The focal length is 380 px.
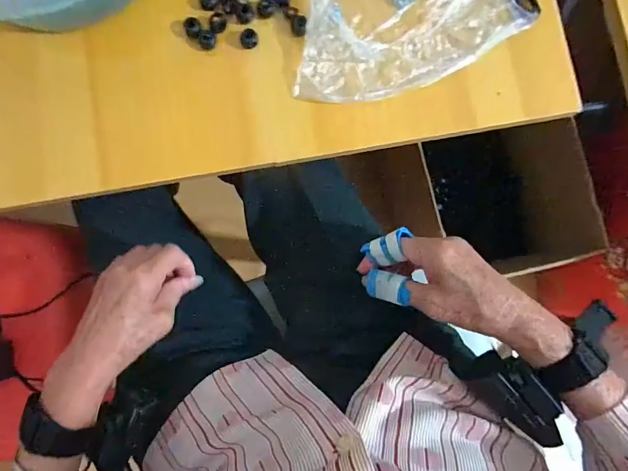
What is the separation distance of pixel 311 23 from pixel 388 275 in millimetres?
243

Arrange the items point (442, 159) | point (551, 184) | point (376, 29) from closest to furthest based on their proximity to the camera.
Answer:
point (376, 29) < point (551, 184) < point (442, 159)

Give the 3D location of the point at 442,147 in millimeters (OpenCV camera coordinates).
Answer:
(251, -175, 790)

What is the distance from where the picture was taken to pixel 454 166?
79.1 cm

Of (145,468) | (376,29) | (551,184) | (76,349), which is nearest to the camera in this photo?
(76,349)

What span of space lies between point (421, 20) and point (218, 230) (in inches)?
20.21

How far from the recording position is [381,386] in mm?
313

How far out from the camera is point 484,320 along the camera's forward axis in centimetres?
29.6

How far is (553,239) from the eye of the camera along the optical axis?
0.72m

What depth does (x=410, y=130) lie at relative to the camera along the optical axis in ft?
1.24

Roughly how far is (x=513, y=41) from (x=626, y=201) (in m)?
0.47

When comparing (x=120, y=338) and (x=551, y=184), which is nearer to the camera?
(x=120, y=338)

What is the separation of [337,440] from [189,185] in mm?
552

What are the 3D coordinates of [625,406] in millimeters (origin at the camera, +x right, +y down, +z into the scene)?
(202, 112, 274)

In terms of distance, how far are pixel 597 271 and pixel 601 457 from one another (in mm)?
549

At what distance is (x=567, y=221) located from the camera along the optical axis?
702 millimetres

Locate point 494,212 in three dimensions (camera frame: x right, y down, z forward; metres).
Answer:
(0.342, -0.044, 0.776)

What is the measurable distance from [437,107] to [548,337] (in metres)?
0.22

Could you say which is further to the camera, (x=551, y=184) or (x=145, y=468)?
(x=551, y=184)

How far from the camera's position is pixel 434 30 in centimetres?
38.2

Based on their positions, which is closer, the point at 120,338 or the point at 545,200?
the point at 120,338

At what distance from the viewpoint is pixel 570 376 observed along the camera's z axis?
0.28m

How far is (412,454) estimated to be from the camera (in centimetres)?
27.8
